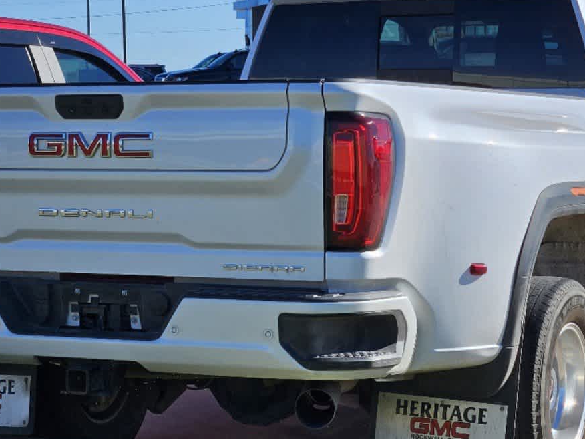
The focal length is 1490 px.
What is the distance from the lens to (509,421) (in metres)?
5.48

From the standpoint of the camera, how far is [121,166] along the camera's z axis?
204 inches

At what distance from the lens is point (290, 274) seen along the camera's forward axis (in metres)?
4.95

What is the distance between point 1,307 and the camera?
542 cm

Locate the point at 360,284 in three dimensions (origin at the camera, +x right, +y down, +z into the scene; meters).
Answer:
(0.22, 0.22, 4.91)

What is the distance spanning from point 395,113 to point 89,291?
4.23 ft

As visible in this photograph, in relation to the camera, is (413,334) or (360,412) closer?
(413,334)

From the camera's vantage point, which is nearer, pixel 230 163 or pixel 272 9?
pixel 230 163

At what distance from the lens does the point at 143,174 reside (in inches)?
203

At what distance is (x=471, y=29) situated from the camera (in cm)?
712

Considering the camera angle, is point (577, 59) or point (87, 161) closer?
point (87, 161)

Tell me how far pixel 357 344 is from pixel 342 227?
41 centimetres

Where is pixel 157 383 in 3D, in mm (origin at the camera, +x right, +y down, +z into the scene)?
(-556, 676, 6144)

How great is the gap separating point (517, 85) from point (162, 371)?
2.58m

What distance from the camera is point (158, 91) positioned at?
16.8ft

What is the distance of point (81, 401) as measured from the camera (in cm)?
665

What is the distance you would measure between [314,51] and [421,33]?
58 cm

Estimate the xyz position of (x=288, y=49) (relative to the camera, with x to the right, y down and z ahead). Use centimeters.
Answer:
(-2, -86, 755)

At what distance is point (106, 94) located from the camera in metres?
5.23

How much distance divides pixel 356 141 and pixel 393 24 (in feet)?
8.44

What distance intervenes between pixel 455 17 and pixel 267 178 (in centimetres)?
251
